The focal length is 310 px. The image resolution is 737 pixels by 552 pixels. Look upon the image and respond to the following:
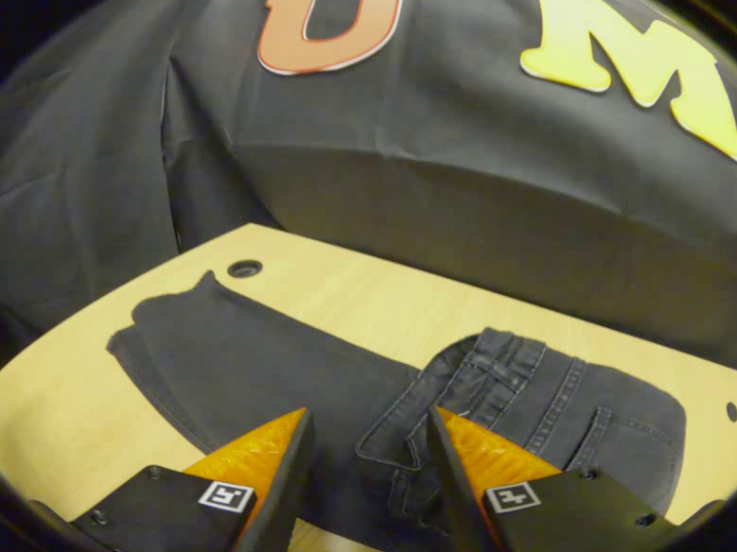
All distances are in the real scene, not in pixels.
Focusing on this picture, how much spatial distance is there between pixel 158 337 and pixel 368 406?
23.7cm

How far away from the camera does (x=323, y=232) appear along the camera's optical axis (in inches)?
20.71

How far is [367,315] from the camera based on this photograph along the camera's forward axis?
365mm

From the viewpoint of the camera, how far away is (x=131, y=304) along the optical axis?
13.32 inches

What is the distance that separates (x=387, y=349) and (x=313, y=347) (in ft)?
0.266

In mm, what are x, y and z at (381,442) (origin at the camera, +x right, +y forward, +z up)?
(9, 181, -131)

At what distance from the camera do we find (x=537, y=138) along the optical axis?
0.296m

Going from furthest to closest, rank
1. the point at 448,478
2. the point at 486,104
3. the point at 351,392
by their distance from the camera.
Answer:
1. the point at 486,104
2. the point at 351,392
3. the point at 448,478

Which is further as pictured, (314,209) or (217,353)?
(314,209)

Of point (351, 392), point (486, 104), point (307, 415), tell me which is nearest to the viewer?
point (307, 415)

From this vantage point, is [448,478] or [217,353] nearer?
[448,478]

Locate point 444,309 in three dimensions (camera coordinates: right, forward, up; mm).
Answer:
(101, 392, -50)

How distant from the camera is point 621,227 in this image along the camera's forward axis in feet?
0.954

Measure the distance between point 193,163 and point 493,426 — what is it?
637mm

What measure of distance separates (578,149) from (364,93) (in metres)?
0.301

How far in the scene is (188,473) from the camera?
0.069m

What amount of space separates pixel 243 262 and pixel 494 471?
0.461m

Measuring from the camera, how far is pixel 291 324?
305 mm

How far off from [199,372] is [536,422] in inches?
11.05

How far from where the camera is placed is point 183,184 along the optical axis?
50.2cm

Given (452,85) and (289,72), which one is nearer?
(452,85)

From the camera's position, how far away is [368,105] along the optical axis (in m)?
0.372

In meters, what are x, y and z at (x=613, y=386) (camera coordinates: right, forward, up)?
(0.194, 0.166, -0.095)
